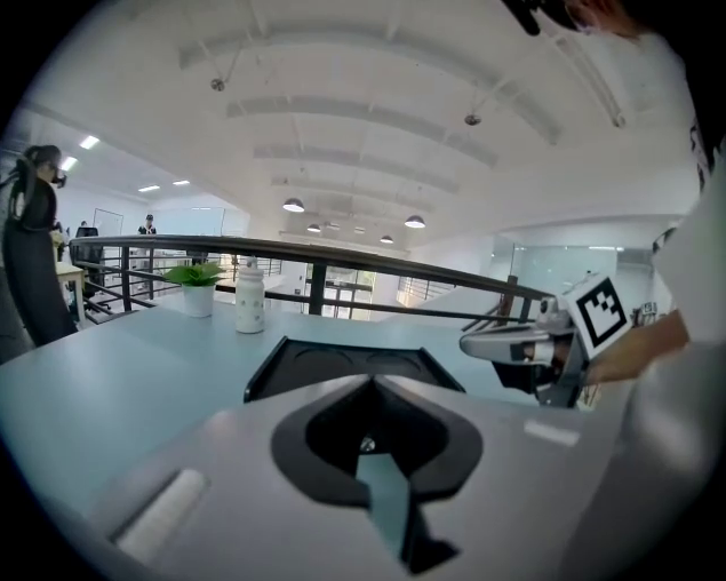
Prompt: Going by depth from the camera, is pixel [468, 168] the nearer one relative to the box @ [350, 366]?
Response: No.

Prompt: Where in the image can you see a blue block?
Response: Not found.

